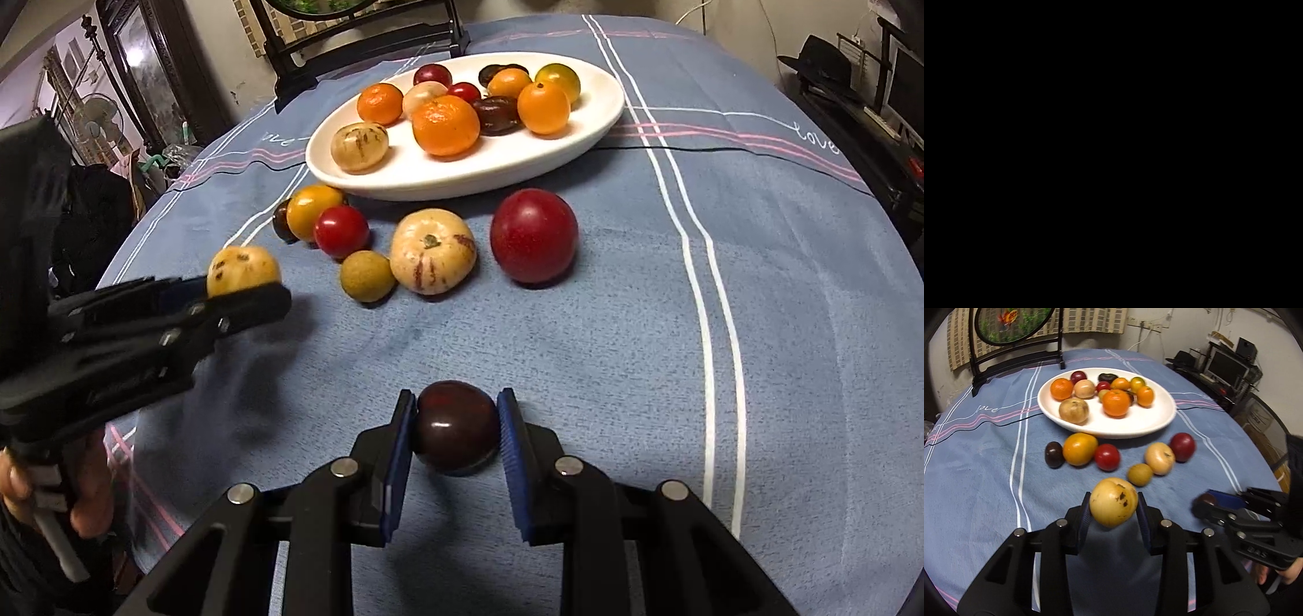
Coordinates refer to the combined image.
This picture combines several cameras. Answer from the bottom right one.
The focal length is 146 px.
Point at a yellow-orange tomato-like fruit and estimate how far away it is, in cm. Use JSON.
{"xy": [1080, 452], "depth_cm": 15.5}
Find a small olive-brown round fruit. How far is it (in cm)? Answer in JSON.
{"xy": [1140, 474], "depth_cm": 15.4}
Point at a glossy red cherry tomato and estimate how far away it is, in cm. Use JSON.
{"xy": [1107, 457], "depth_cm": 15.8}
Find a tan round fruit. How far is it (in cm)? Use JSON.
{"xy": [1073, 411], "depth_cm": 18.7}
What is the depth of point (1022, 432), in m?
0.200
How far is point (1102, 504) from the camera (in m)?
0.092
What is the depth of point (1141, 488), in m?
0.164
